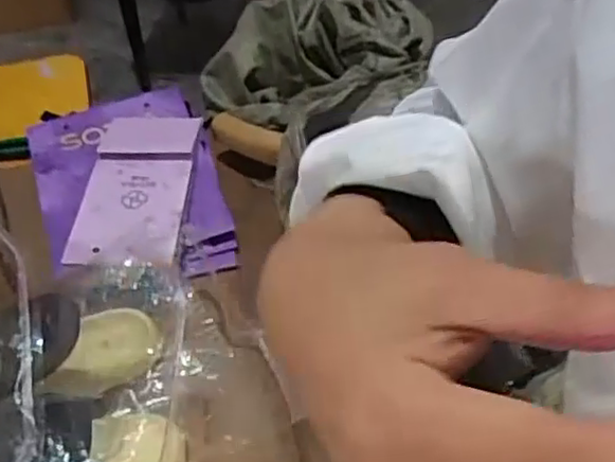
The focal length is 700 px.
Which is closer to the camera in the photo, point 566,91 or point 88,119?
point 566,91

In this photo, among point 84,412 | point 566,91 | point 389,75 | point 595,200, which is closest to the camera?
point 595,200

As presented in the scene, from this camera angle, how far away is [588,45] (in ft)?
0.684

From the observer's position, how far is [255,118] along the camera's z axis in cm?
89.8

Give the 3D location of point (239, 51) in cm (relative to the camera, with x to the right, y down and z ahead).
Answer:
(-9.0, -23.9, 93.0)

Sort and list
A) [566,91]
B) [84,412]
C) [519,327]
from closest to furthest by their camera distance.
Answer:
[519,327] < [566,91] < [84,412]

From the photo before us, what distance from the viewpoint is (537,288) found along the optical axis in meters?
0.173

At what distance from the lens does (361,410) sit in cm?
15.8

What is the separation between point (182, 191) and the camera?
2.643ft

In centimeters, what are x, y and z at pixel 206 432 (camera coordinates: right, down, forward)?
(-9.2, 18.5, 64.2)

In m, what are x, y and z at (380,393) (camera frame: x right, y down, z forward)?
(0.017, 0.037, 0.158)

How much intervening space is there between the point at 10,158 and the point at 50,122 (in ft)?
0.318

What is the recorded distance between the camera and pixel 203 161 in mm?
877

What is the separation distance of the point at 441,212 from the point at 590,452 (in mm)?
144

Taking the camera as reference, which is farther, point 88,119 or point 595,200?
point 88,119

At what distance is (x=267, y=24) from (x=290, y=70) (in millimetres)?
107

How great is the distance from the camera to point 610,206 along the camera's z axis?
0.659 ft

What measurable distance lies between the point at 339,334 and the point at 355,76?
724 millimetres

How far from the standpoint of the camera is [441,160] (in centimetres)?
28.0

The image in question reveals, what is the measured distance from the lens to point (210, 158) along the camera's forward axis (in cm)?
88.3

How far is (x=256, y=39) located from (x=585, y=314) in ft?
2.744

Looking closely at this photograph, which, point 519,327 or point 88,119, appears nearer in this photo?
point 519,327

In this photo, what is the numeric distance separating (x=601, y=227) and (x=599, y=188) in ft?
0.038
